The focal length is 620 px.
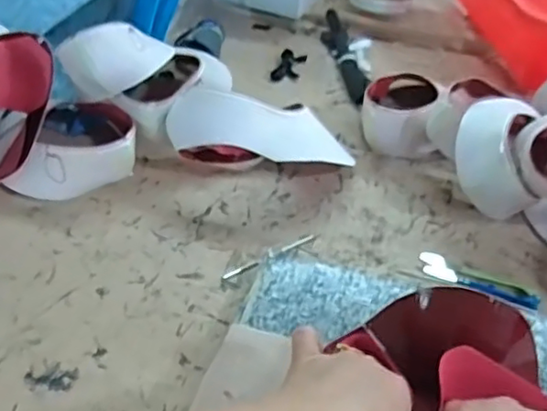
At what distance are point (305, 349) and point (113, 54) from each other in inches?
14.00

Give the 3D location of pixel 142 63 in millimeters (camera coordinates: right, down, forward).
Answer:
(-130, -141, 620)

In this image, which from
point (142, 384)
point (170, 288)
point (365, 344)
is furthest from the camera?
point (170, 288)

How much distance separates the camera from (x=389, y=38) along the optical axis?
83.4 cm

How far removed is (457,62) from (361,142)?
8.65 inches

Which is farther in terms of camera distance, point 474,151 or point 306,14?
point 306,14

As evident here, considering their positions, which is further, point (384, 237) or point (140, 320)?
point (384, 237)

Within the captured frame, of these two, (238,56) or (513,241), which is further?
(238,56)

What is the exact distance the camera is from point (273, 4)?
82.9cm

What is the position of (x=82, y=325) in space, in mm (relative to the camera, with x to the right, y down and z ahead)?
(-153, 96, 500)

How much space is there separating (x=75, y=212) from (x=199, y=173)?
0.129m

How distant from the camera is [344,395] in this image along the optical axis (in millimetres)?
326

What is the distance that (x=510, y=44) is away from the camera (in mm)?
753

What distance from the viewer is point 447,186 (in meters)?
0.633

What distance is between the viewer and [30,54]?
67.5cm

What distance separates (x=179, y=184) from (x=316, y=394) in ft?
1.154

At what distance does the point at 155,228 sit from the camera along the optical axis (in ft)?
1.902

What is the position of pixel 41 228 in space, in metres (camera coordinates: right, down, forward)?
(-0.215, 0.022, 0.578)

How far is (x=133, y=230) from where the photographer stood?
1.903ft

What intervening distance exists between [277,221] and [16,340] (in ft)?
0.810

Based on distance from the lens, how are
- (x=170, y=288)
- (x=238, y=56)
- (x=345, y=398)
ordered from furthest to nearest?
(x=238, y=56) > (x=170, y=288) > (x=345, y=398)

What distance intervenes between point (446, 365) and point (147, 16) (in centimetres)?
56.5

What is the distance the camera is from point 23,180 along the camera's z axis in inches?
22.96
